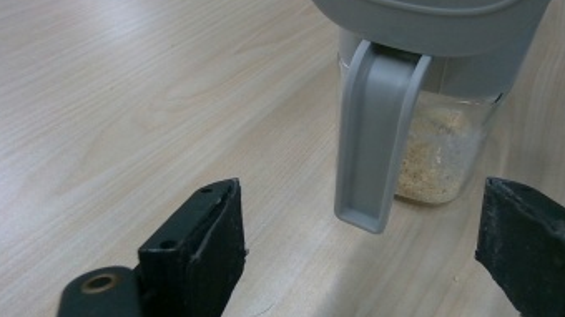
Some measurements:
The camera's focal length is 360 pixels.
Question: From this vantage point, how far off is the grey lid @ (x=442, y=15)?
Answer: 9.5 centimeters

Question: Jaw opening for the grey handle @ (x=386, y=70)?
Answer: 2.1 centimeters

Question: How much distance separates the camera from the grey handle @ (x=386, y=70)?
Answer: 11.1 centimeters

